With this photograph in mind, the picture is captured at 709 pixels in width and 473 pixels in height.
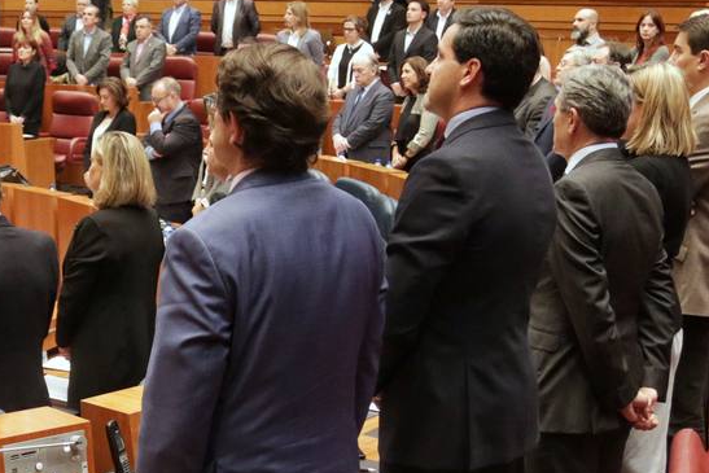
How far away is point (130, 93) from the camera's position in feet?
32.6

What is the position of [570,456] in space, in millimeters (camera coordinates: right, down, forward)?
(443, 457, 3006)

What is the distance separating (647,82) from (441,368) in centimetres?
143

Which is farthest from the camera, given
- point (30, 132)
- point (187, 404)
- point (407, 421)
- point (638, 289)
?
point (30, 132)

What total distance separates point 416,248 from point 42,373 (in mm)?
1421

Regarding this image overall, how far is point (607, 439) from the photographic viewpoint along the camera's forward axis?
10.1 ft

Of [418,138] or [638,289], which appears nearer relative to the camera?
[638,289]

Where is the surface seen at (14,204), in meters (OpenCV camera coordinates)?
(-1.73, -0.17, 7.18)

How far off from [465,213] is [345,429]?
0.58 m

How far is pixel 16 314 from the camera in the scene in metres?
3.33

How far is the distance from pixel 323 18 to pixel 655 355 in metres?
10.0

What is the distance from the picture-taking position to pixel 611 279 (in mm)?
3060

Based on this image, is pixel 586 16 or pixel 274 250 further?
pixel 586 16

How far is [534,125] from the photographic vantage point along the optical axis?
582cm

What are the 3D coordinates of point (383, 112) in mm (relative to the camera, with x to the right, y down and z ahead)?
(142, -655, 7707)

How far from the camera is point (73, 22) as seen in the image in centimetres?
1141

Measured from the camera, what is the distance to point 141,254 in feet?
12.2

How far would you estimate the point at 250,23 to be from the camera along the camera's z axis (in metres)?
11.5

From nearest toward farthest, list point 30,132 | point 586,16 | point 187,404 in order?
point 187,404 < point 586,16 < point 30,132

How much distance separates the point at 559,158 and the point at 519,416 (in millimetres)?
1747

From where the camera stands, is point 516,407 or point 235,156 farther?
point 516,407

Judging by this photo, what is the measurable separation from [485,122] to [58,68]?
9.43m

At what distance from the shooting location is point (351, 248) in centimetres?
196
